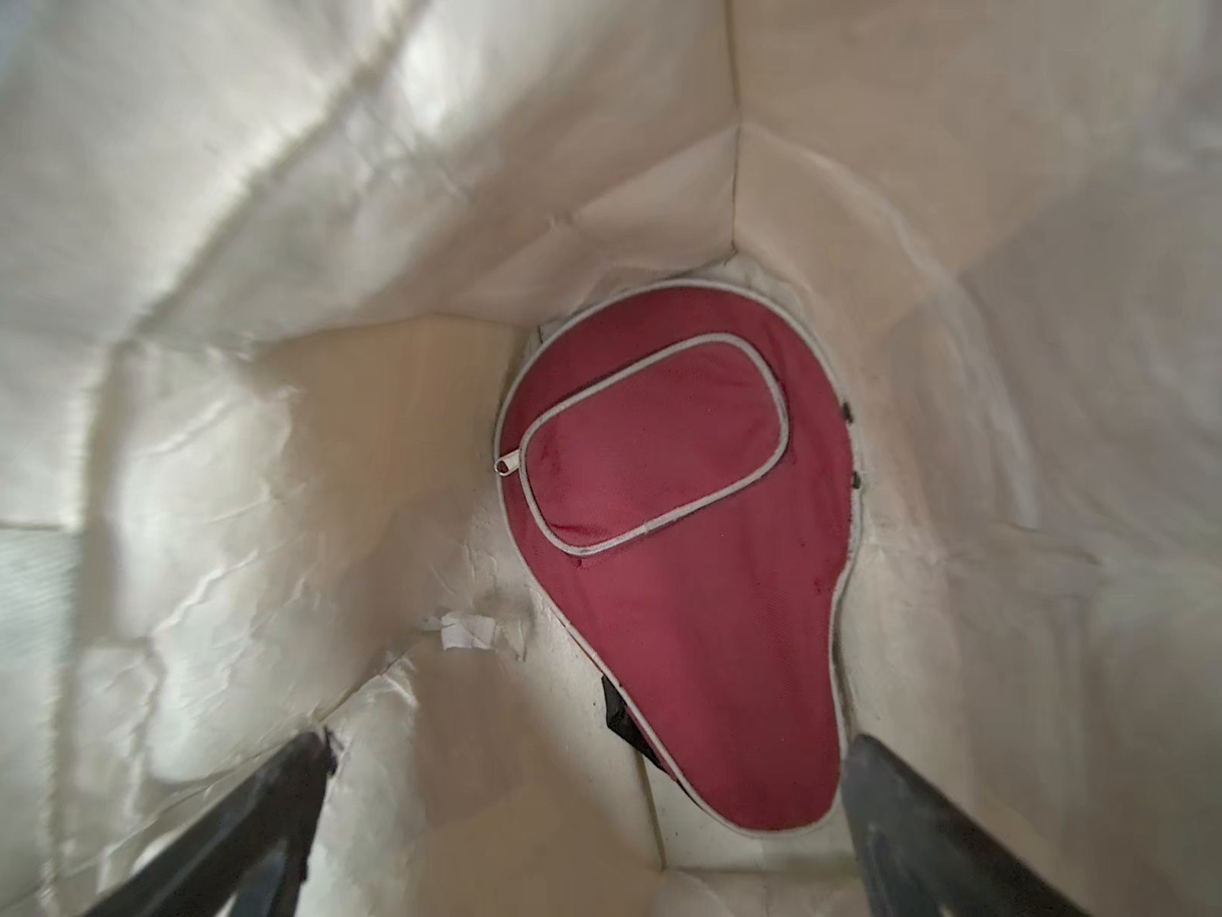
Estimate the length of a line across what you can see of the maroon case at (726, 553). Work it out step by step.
Actual size ~ 17.5 cm
Opposite edges: (572, 633), (859, 485)
Size in the image = sqrt((859 - 572)**2 + (633 - 485)**2) = 323 px
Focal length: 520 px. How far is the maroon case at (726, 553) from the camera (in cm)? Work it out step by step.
Distance from the camera = focal length * actual size / size in the image = 520 * 17.5 / 323 = 28.2 cm
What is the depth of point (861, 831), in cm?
8.8
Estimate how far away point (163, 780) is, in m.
0.167
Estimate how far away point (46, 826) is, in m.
0.143
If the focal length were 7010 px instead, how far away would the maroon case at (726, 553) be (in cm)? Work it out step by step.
Distance from the camera = focal length * actual size / size in the image = 7010 * 17.5 / 323 = 379.8 cm
